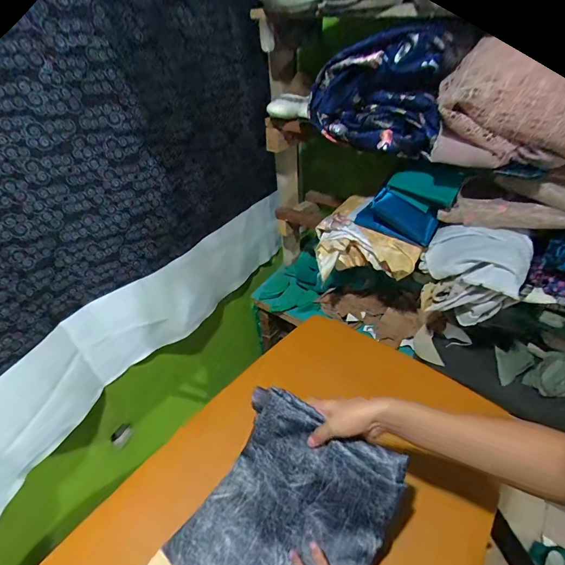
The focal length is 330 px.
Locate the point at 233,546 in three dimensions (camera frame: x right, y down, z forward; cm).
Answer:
(-6.9, 37.2, 47.2)

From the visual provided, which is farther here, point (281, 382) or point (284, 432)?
point (281, 382)

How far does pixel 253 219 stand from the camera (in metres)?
1.042

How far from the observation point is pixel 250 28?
0.762 m

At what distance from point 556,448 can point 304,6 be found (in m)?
0.790

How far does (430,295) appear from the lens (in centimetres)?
72.8

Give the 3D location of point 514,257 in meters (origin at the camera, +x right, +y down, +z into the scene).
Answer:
(0.417, -0.044, 0.601)

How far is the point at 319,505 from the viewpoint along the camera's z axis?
0.449 metres

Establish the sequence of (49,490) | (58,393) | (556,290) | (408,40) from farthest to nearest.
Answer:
(49,490) → (58,393) → (556,290) → (408,40)

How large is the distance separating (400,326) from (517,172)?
0.472m

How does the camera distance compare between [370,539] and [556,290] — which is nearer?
[370,539]

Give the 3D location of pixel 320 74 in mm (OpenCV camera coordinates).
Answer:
(74, -403, 646)

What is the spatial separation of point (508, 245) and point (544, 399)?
1.290 feet

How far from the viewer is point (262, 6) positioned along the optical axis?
27.93 inches

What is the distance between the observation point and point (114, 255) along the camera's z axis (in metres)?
0.700

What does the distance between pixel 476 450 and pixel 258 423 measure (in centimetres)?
27.7

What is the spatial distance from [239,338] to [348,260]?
1.839ft

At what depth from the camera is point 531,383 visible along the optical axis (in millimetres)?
774

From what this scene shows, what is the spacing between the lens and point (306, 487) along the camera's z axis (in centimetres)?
45.0

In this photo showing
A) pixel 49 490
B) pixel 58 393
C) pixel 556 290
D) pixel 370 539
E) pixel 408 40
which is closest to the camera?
pixel 370 539

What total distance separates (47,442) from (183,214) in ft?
1.876

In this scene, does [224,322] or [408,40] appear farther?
[224,322]

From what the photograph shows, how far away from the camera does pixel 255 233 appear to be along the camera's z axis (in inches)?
42.66
